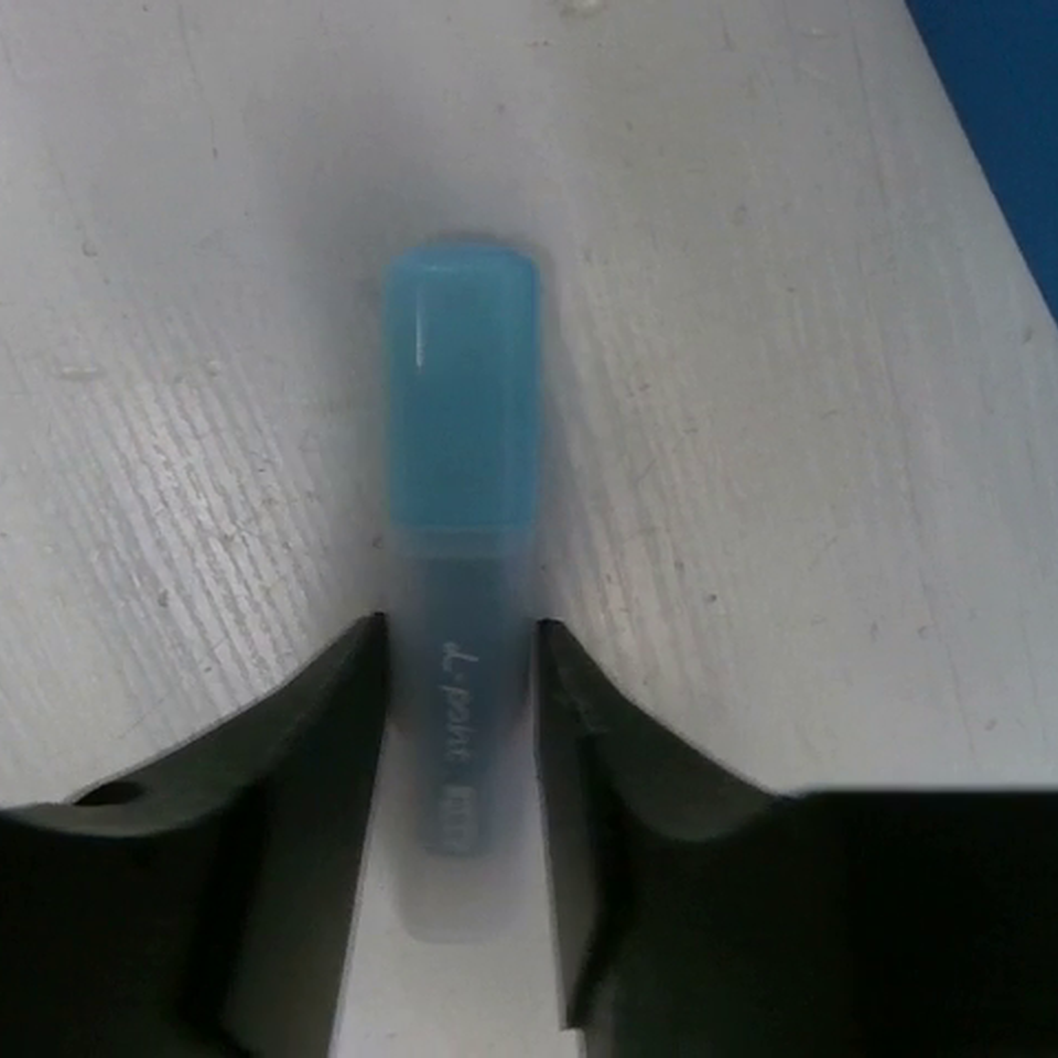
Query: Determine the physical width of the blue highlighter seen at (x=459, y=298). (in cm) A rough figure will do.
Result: 2 cm
